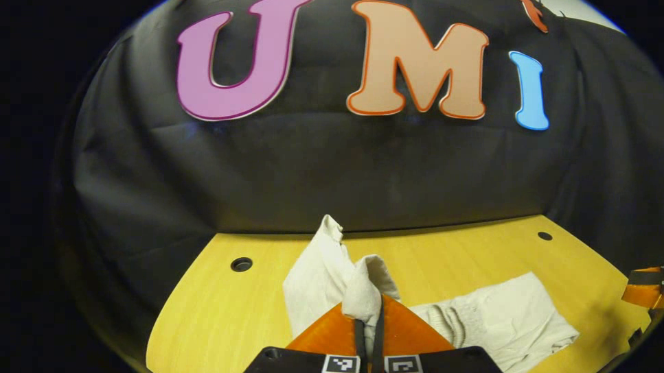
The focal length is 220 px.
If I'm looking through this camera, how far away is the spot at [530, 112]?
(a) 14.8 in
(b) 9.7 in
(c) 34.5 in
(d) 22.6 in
(a) 14.8 in

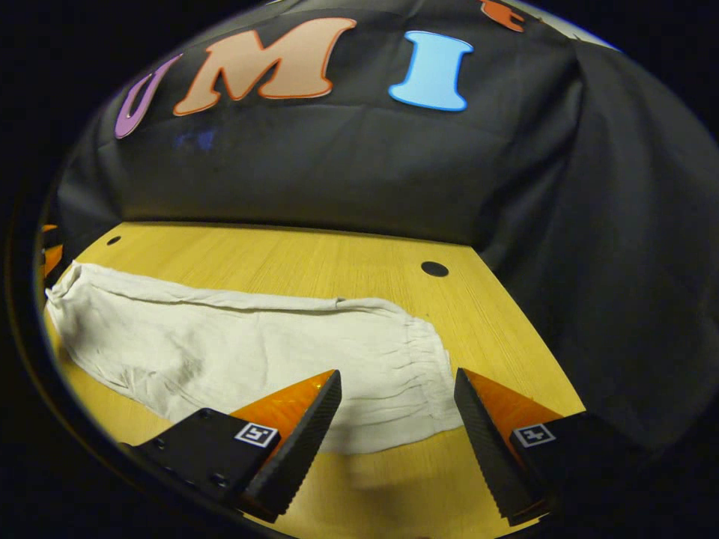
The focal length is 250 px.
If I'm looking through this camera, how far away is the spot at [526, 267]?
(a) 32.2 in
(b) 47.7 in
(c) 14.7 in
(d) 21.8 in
(d) 21.8 in

